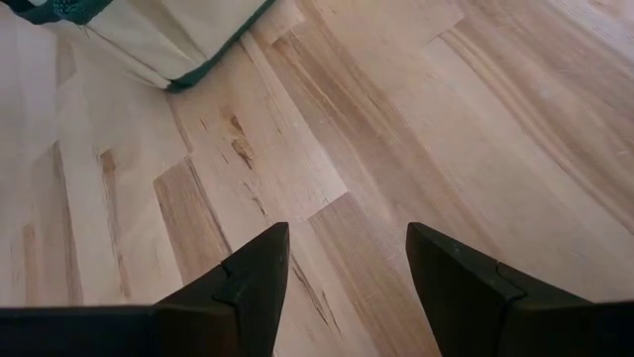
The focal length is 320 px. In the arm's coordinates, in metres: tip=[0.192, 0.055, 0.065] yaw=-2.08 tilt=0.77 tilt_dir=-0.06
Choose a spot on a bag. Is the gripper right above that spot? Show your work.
Bag: at (163, 39)
Spot straight below the gripper: (398, 253)
Error right in the picture: about -0.144 m
Error up in the picture: about 0.150 m
Picture right, in the arm's axes = (cos(yaw), sin(yaw)) = (cos(-2.08), sin(-2.08)) = (-0.487, -0.873)
Picture up, in the arm's axes = (-sin(yaw), cos(yaw)) = (0.873, -0.487)
Move = error right * picture right + error up * picture up = -0.144 * (-0.487, -0.873) + 0.150 * (0.873, -0.487) = (0.201, 0.053) m
Goal = tip + move = (0.192, 0.055) + (0.201, 0.053) = (0.393, 0.108) m
Length of the move = sqrt(0.201^2 + 0.053^2) = 0.208 m
Lined up (within 0.02 m)? 0.208 >= 0.02, so no
